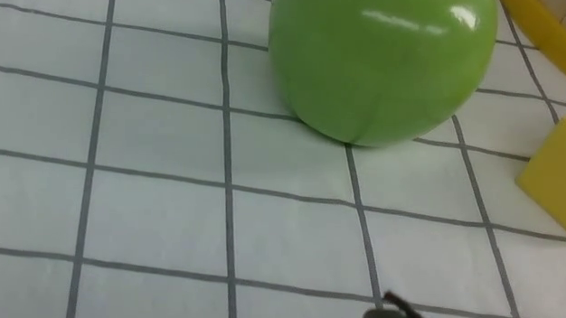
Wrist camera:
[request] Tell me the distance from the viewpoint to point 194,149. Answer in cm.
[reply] 28.7 cm
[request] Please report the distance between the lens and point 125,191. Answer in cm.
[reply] 26.4 cm
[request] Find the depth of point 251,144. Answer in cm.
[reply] 29.8 cm
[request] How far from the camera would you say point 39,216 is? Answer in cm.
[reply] 24.6 cm
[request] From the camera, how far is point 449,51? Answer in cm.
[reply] 27.7 cm
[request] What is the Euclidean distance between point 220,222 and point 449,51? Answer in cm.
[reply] 9.3 cm
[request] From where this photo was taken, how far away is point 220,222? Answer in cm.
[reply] 26.7 cm
